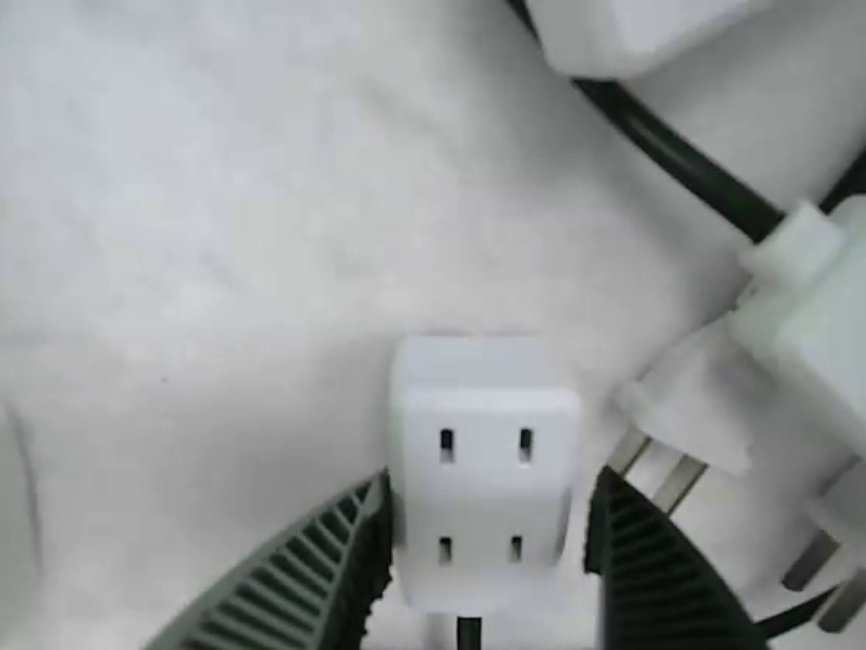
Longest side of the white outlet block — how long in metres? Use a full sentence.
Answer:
Measured end to end, the white outlet block is approximately 0.050 m.
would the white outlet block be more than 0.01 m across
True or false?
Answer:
true
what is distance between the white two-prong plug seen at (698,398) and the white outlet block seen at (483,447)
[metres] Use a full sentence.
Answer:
The white two-prong plug and the white outlet block are 0.042 m apart.
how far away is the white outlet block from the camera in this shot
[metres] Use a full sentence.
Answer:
The range from the camera to the white outlet block is 0.108 m.
